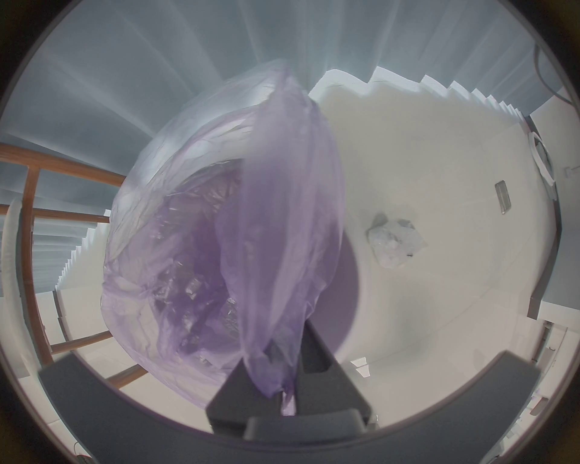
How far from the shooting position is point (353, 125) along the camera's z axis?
0.365 metres

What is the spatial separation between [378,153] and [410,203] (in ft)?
0.503

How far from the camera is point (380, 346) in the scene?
32.2cm

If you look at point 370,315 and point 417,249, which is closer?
point 417,249

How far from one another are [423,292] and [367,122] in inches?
19.25

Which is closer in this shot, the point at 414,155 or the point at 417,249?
the point at 417,249

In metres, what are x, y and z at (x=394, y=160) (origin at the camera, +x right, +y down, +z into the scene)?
(0.277, -0.190, 0.346)

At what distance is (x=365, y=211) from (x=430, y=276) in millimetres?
254

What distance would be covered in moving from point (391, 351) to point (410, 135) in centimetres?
61.7

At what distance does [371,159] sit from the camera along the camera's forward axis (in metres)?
0.354

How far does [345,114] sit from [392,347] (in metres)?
0.661

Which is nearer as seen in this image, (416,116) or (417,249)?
(417,249)

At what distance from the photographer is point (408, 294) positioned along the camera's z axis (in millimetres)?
323

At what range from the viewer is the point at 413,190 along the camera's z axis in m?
0.336

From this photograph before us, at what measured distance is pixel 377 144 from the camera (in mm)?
354

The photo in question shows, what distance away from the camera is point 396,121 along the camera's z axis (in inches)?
13.81

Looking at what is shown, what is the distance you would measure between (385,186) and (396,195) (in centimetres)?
3.6

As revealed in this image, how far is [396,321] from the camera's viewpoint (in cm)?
32.2

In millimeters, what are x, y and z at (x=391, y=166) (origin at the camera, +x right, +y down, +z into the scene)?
(267, -171, 346)

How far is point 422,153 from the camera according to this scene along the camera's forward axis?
0.337 metres

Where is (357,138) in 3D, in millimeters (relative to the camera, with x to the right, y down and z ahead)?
(182, -250, 361)
